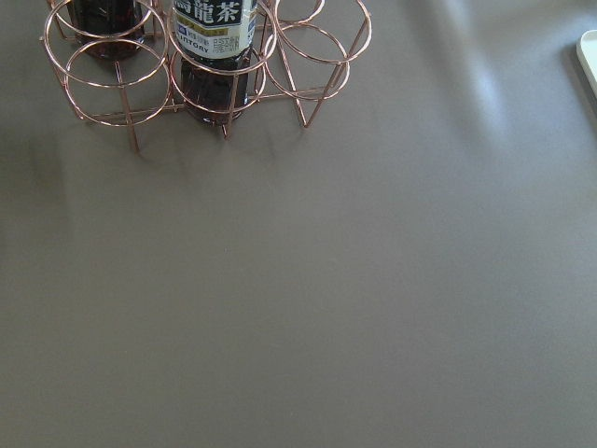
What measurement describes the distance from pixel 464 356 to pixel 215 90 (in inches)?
14.10

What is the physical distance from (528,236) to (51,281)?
0.497m

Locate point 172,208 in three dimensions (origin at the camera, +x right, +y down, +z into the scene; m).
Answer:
(-0.120, -0.017, 0.412)

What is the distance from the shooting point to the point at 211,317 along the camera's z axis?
39.5 cm

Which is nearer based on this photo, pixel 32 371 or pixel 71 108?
pixel 32 371

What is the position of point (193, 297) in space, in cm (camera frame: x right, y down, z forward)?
(-9.6, 6.4, 39.6)

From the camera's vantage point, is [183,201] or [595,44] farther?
[595,44]

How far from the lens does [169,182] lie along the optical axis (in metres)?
0.418

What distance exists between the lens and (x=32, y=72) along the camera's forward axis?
414 millimetres

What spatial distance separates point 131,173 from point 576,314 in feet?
1.650

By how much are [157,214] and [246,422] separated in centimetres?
20.5

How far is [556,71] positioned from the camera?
0.585 metres

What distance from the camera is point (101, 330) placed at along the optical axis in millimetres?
370

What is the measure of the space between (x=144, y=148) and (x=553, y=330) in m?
0.475

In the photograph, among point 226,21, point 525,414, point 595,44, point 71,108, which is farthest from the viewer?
point 595,44

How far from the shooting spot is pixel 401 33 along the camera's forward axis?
0.537 meters

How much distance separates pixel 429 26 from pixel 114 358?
52.2cm

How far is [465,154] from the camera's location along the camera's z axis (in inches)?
20.16

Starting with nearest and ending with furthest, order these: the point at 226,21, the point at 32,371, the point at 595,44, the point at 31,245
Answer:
the point at 226,21 → the point at 32,371 → the point at 31,245 → the point at 595,44

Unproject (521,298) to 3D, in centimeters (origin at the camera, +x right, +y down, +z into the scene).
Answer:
(24.6, 7.9, 47.9)

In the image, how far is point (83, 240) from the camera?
1.266 feet

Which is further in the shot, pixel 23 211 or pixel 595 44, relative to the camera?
pixel 595 44

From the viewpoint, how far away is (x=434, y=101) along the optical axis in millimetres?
522
